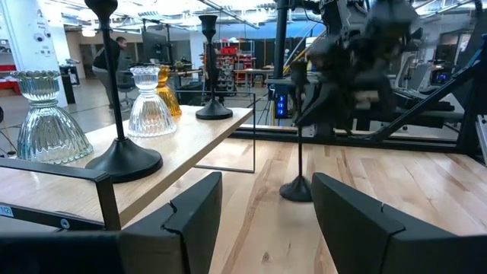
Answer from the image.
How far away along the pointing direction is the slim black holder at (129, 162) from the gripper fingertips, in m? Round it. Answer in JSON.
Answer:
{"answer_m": 0.12}
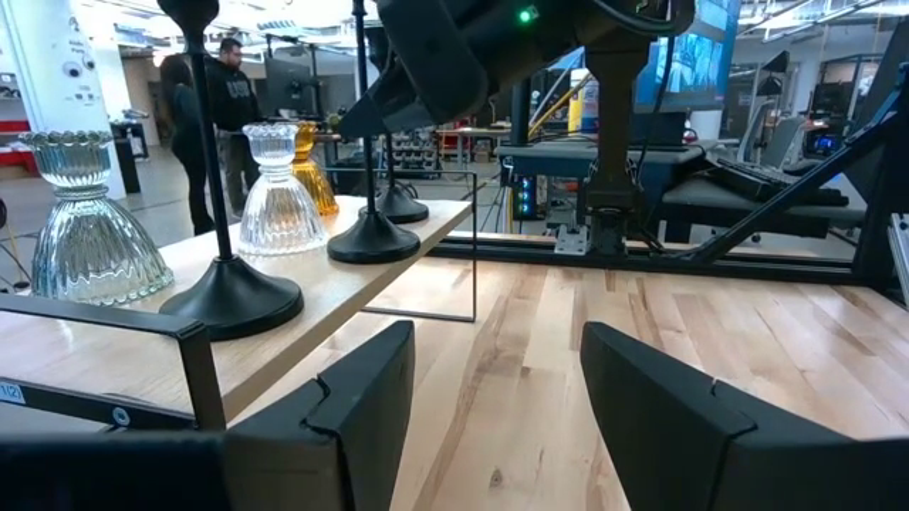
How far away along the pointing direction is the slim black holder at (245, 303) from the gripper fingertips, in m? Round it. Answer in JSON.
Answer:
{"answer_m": 0.12}
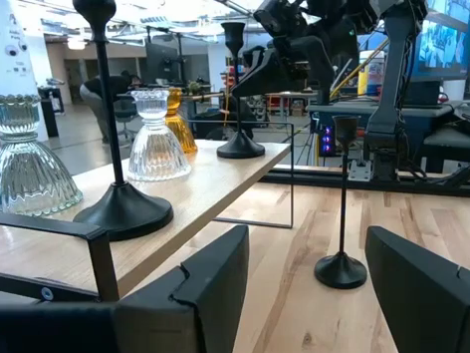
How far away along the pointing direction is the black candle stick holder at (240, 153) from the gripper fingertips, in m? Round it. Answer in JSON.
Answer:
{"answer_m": 0.36}
